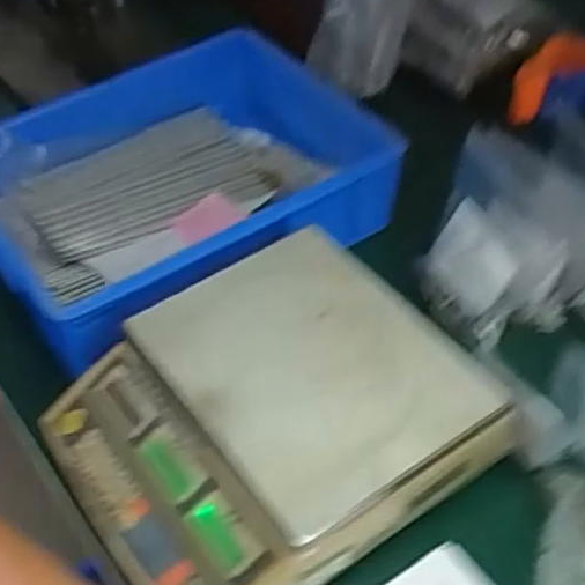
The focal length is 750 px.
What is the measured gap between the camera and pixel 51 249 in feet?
2.49

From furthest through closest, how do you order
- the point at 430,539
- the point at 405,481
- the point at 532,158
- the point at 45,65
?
the point at 45,65 → the point at 532,158 → the point at 430,539 → the point at 405,481

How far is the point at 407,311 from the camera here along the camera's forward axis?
2.104 ft

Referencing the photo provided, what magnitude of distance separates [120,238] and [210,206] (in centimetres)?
10.4

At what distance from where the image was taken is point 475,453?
595 millimetres

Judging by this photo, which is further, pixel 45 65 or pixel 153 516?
pixel 45 65

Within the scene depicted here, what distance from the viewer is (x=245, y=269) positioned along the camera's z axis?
2.201ft

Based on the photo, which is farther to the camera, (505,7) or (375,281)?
(505,7)

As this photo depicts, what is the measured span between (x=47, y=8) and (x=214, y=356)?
66.3cm

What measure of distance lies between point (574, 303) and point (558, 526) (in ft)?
0.80

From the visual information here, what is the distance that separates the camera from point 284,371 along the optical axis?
59.2 centimetres

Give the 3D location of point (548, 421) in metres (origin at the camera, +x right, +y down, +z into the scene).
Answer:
(0.196, 0.101, 0.588)

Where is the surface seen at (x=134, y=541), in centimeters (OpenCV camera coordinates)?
(-12.3, 19.3, 55.7)

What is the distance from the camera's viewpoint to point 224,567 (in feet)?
1.73

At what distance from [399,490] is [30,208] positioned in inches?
18.71

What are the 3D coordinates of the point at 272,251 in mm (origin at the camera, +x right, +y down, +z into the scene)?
(-20, -35, 684)

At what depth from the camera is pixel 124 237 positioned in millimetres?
788

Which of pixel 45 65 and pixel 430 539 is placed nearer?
pixel 430 539

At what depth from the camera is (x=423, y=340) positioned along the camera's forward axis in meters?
0.62

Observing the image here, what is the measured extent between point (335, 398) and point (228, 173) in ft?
1.17

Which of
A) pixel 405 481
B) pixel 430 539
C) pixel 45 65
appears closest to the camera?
pixel 405 481

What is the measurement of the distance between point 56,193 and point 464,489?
1.656ft

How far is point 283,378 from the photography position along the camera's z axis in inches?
23.12
